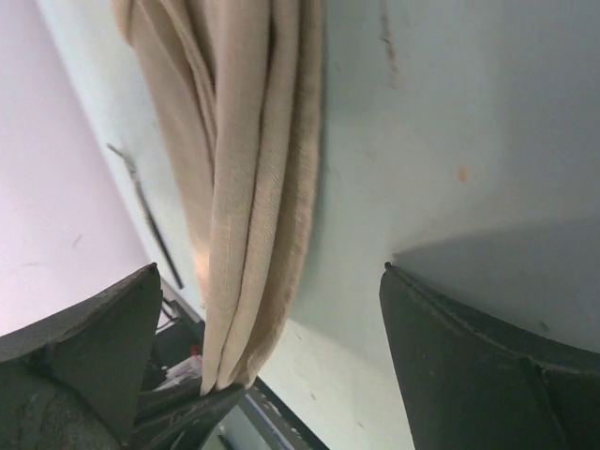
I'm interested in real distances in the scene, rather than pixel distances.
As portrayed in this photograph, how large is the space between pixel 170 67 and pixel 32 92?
2.394ft

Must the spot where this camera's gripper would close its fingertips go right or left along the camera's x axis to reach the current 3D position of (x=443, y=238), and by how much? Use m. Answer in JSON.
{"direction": "right", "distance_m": 0.053}

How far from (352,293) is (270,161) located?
7.1 cm

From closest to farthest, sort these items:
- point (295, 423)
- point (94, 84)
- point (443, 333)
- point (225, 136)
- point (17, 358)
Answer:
1. point (17, 358)
2. point (443, 333)
3. point (225, 136)
4. point (295, 423)
5. point (94, 84)

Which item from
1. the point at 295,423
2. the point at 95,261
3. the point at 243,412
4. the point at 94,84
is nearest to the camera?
the point at 295,423

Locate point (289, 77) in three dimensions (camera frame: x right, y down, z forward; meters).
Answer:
(-0.004, -0.049, 0.135)

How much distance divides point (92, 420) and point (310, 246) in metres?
0.124

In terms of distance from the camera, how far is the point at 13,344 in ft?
0.241

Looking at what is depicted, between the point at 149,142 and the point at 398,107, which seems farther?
the point at 149,142

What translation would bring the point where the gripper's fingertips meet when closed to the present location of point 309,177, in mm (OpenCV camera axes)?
(15, -35, 9)

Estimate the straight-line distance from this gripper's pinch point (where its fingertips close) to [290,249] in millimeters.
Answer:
31

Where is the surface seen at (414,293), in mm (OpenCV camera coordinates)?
(32, 19, 115)

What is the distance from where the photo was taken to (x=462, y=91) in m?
0.097

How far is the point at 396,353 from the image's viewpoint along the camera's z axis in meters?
0.132

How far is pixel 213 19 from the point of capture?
0.169 metres

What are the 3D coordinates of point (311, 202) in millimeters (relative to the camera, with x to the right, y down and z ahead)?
(4, -9, 165)

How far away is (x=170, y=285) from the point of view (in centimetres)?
70.6

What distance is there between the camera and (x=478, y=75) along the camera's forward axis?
0.092 metres

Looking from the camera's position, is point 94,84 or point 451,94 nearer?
point 451,94

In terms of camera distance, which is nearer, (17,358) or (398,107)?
(17,358)

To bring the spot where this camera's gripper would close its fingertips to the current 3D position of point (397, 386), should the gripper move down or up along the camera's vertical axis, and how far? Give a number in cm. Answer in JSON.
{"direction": "down", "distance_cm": 5.5}

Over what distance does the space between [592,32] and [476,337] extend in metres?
0.060

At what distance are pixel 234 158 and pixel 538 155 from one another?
9.3 cm

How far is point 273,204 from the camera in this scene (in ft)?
0.515

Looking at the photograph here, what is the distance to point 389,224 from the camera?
0.139 meters

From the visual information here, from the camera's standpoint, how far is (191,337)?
2.158 ft

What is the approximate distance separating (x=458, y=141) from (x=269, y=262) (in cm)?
10.6
